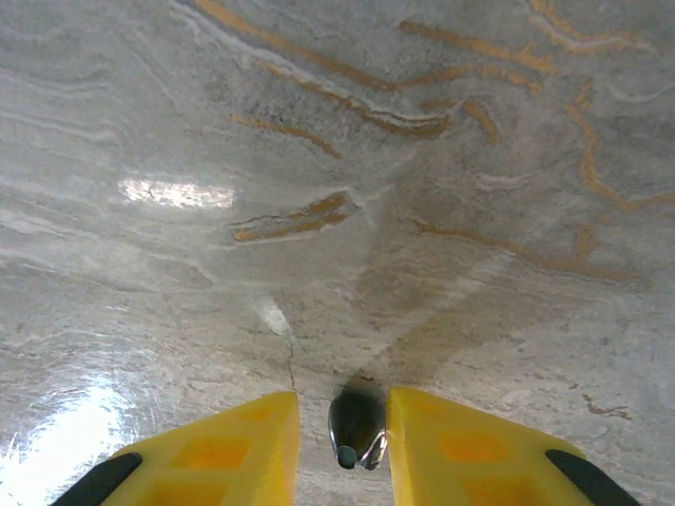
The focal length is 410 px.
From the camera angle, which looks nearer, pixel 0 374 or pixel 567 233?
pixel 567 233

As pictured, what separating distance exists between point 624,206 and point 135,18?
0.269 ft

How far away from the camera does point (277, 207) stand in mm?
74

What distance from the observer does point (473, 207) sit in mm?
71

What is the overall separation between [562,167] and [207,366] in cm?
8.8

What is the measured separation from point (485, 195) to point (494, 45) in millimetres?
23

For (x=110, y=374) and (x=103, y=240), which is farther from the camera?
(x=110, y=374)

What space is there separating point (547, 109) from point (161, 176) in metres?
0.06

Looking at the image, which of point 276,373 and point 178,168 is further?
point 276,373

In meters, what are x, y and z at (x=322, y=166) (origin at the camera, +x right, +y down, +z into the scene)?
(-0.003, -0.014, 0.069)

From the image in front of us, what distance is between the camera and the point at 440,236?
0.07m

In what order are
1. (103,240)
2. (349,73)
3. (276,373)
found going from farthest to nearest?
(276,373)
(103,240)
(349,73)

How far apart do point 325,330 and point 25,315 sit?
0.07 metres

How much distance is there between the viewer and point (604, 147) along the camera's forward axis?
64 millimetres

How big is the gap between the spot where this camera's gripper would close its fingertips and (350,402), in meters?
0.009

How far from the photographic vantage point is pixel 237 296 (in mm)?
87

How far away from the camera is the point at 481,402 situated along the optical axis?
0.10m

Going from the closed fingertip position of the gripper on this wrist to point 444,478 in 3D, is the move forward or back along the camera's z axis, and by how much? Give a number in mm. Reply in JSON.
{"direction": "back", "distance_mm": 36}

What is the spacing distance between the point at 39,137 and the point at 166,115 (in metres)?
0.02

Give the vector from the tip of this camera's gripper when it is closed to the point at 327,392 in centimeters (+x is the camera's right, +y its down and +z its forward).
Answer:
(-0.4, 0.0, 1.0)

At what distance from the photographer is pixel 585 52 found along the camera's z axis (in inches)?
2.22

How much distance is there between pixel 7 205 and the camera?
3.04 inches

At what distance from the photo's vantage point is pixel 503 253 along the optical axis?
0.08 metres

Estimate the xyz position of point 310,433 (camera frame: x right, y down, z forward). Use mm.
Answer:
(-8, 51, 115)

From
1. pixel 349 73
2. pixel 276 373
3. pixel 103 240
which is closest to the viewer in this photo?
pixel 349 73

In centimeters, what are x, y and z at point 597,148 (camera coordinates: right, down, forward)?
(4.0, -1.6, 6.4)

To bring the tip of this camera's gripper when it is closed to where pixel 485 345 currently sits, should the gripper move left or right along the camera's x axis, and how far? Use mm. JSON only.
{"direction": "right", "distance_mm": 31}
